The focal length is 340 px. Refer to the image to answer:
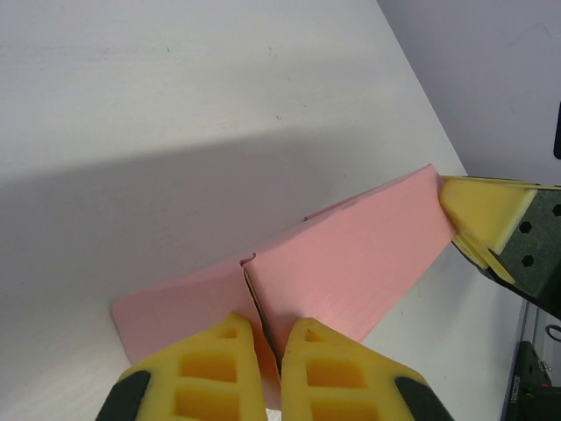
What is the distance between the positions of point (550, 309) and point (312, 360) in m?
0.136

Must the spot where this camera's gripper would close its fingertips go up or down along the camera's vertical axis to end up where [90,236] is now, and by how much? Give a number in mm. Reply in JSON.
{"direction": "up", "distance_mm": 23}

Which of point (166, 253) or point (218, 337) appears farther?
point (166, 253)

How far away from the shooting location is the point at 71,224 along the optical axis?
154 millimetres

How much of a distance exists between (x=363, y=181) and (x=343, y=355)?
275mm

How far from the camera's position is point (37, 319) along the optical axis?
134 millimetres

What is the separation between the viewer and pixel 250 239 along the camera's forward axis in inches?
8.57

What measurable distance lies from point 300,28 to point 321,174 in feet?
0.560

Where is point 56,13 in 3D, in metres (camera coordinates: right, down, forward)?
(-0.119, -0.106, 0.184)

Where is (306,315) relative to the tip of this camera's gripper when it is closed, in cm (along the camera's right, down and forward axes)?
(0.6, -0.5, 0.3)

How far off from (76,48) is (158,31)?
0.060m

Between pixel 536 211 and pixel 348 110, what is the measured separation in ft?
0.807

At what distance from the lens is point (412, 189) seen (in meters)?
0.151

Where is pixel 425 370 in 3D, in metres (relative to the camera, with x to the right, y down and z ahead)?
(0.127, 0.137, 0.293)

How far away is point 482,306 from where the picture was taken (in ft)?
1.358

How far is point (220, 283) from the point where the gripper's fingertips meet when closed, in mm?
23

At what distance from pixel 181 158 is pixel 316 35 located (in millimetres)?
251

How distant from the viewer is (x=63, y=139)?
0.164m

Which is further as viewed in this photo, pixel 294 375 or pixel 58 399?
pixel 58 399

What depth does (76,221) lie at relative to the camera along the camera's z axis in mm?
156

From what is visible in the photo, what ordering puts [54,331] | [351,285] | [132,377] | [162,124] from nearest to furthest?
[132,377] < [351,285] < [54,331] < [162,124]

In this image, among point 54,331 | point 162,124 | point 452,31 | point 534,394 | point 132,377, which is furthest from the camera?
point 452,31

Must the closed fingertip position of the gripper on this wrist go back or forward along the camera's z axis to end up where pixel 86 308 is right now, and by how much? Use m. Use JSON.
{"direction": "forward", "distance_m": 0.053}

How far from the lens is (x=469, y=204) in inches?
5.93

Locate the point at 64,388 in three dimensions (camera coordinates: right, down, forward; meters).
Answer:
(-0.083, 0.069, 0.132)

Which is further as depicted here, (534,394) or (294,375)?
(534,394)

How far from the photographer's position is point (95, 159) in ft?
0.561
